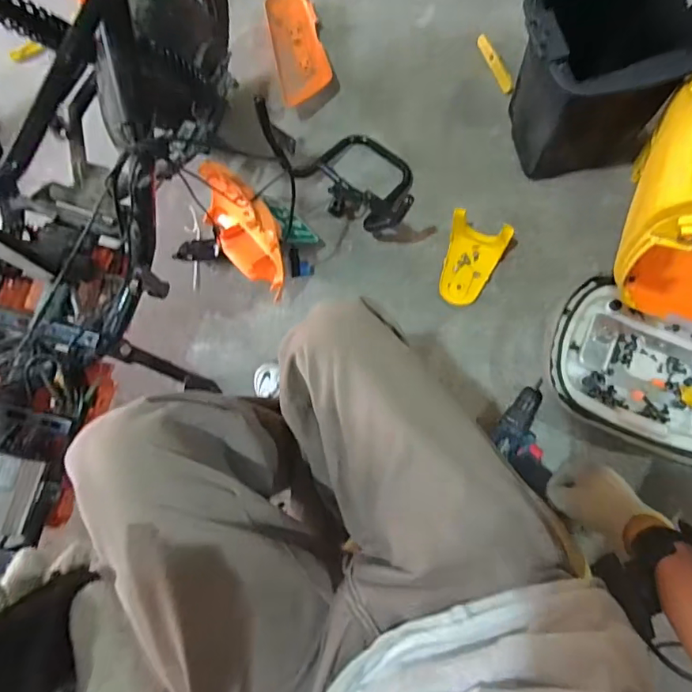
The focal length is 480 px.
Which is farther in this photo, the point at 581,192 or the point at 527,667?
the point at 581,192

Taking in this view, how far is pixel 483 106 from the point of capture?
94.5 centimetres

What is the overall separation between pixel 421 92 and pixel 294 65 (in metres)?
0.286

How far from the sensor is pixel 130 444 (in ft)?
1.516

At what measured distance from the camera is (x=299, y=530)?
51.9cm

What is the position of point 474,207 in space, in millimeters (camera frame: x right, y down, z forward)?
(257, -276, 911)

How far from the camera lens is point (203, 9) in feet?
2.764

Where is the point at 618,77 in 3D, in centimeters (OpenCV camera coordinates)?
(36.9, -36.5, 58.1)

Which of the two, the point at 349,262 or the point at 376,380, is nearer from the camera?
the point at 376,380

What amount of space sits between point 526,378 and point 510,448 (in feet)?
0.444

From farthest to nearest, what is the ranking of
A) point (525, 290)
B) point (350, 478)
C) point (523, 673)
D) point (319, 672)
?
point (525, 290) → point (350, 478) → point (319, 672) → point (523, 673)

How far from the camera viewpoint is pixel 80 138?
2.619ft

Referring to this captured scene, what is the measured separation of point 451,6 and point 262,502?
1.108 meters

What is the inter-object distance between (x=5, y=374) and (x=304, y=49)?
0.838m

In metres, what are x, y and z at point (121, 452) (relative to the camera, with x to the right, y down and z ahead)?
(-0.191, 0.088, 0.460)

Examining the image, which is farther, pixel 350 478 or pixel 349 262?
pixel 349 262

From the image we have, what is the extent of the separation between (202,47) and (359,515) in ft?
2.512

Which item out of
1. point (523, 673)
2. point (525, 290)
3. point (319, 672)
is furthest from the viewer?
point (525, 290)

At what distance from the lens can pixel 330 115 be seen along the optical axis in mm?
1006

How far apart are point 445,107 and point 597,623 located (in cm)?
92.8

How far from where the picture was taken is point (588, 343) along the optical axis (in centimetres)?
78.0

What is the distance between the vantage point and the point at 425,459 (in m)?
0.448

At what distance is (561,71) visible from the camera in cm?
63.6
